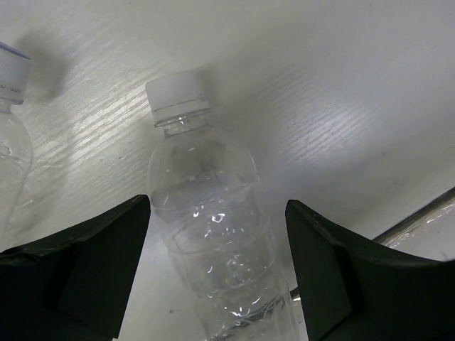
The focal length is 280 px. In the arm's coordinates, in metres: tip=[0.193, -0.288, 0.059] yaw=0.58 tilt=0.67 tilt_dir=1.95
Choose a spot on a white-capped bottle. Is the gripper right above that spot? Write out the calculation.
White-capped bottle: at (210, 217)
Where the gripper would land: (210, 187)
Error right in the image ~ 0.000 m
Error up in the image ~ -0.022 m
Image right, in the arm's axes = (cos(yaw), sin(yaw)) = (cos(0.58), sin(0.58)) = (0.836, 0.548)
Image up, in the arm's axes = (-sin(yaw), cos(yaw)) = (-0.548, 0.836)
Move = error right * image right + error up * image up = 0.000 * (0.836, 0.548) + (-0.022) * (-0.548, 0.836) = (0.012, -0.018) m
Target = tip + move = (0.193, -0.288) + (0.012, -0.018) = (0.205, -0.306) m
Length of the move = sqrt(0.012**2 + (-0.018)**2) = 0.022 m
Lined up (within 0.02 m)? 0.022 >= 0.02, so no
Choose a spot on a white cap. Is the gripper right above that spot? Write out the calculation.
White cap: at (15, 63)
Where the gripper would land: (210, 187)
Error right in the image ~ -0.094 m
Error up in the image ~ 0.070 m
Image right, in the arm's axes = (cos(yaw), sin(yaw)) = (cos(0.58), sin(0.58)) = (0.836, 0.548)
Image up, in the arm's axes = (-sin(yaw), cos(yaw)) = (-0.548, 0.836)
Move = error right * image right + error up * image up = -0.094 * (0.836, 0.548) + 0.070 * (-0.548, 0.836) = (-0.117, 0.007) m
Target = tip + move = (0.193, -0.288) + (-0.117, 0.007) = (0.076, -0.281) m
Length of the move = sqrt((-0.117)**2 + 0.007**2) = 0.117 m
Lined up (within 0.02 m)? 0.117 >= 0.02, so no
